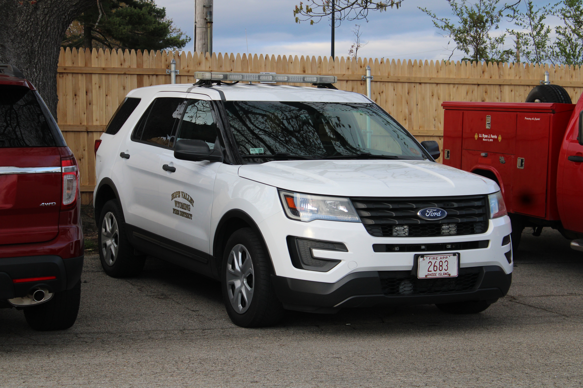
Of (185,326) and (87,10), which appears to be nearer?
(185,326)

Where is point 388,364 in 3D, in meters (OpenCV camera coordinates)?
(0.62, 1.09, 4.29)

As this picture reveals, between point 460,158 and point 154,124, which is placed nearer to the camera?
point 154,124

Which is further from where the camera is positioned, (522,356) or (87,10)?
(87,10)

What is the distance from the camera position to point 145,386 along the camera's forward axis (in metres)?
3.88

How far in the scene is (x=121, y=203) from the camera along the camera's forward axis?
688 centimetres

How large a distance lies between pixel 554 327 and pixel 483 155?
353 centimetres

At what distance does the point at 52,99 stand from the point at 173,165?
420 centimetres

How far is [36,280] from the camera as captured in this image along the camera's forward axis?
420 centimetres

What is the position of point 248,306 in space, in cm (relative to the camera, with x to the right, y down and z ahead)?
(-32, 84, 504)

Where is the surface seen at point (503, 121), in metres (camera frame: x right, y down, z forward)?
(2.53, -0.87, 8.05)

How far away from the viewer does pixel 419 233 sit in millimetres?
4703

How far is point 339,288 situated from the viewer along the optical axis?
458 cm

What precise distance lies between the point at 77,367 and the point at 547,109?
5.62 m

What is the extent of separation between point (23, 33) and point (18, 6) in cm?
33

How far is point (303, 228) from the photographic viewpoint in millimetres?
4590

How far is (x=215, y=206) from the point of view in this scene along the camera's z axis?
5.39 metres

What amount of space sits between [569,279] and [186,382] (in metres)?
5.00

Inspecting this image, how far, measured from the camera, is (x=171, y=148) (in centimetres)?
618

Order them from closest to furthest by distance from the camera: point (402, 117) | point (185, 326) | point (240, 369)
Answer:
point (240, 369) → point (185, 326) → point (402, 117)

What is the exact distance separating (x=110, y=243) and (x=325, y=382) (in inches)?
151

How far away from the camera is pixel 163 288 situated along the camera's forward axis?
667 cm

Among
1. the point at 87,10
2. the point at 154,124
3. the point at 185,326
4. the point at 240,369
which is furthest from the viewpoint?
the point at 87,10
